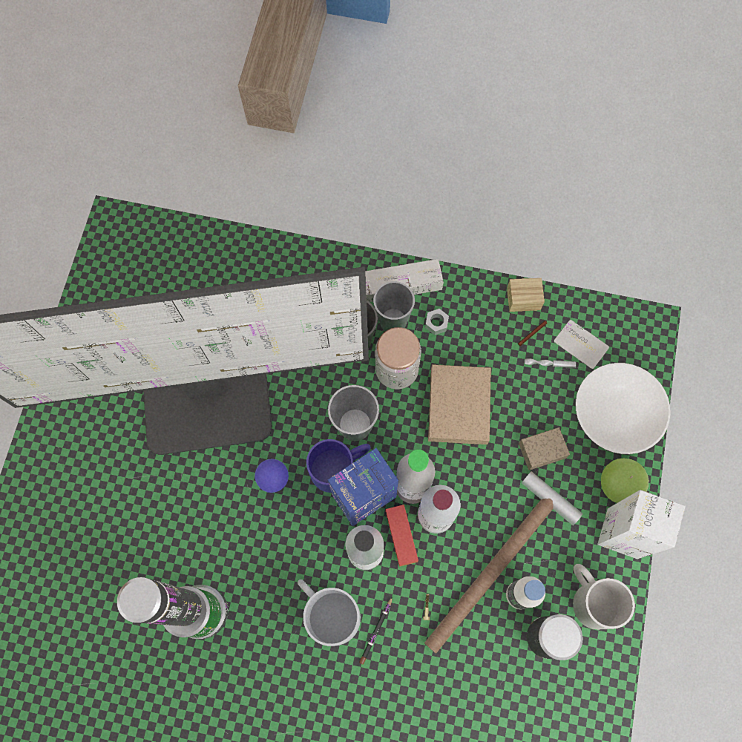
does the camera sit more than 0.9 meters from the bottle @ <525, 593>
a. Yes b. No
Answer:
a. Yes
From where this photo was taken, how far away is the box @ <363, 487>?
a. 2.10 meters b. 3.31 meters c. 1.33 meters
Answer:
c. 1.33 meters
The card @ <581, 344> is less than 3 meters from camera, true?
a. Yes b. No
Answer:
a. Yes
How much is the distance from the card @ <581, 344> to the bottle @ <525, 593>?
a. 0.28 meters b. 0.49 meters
Answer:
b. 0.49 meters
Depth reading at pixel <579, 253>?
a. 1.19 meters b. 2.55 meters
Answer:
b. 2.55 meters
What's the depth of pixel <266, 381> in this frame?
a. 0.86 meters b. 1.55 meters
Answer:
b. 1.55 meters
Give me the range from the camera to pixel <173, 421>.
a. 1.53 meters b. 0.76 meters c. 1.08 meters d. 2.17 meters
Answer:
a. 1.53 meters
